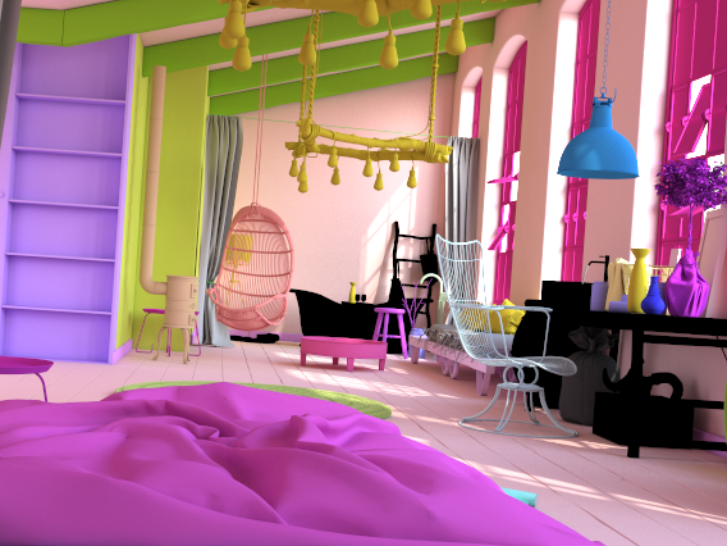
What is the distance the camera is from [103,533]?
2.47 meters

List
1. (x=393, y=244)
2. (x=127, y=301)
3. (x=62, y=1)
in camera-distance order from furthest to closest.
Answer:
(x=393, y=244)
(x=127, y=301)
(x=62, y=1)

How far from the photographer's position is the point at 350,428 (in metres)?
3.69

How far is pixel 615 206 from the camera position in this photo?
9.13 meters

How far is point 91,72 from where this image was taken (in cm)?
1013

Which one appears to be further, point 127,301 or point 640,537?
point 127,301

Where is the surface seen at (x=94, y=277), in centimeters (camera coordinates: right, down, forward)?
(-244, 4, 1014)

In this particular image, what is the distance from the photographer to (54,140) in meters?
10.1

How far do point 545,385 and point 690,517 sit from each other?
13.2 feet

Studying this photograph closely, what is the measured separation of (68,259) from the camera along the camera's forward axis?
398 inches

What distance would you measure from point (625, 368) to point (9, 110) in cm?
561

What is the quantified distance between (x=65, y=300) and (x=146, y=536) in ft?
26.1

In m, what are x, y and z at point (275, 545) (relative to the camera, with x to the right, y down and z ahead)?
(-0.20, 0.61, 2.54)

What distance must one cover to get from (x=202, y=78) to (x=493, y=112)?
3571mm

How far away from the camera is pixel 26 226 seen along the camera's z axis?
10.1 meters

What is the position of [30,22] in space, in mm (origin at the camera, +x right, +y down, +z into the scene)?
(-2711, -2039, 9058)

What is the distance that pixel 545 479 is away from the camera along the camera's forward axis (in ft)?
18.2

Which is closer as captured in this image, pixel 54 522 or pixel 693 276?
pixel 54 522

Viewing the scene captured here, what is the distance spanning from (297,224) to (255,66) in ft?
9.53

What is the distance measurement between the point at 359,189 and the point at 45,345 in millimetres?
6536

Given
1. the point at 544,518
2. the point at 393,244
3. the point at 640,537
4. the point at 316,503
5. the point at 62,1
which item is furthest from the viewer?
the point at 393,244

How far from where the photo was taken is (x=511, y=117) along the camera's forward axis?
13490 millimetres

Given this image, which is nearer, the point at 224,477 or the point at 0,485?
the point at 0,485
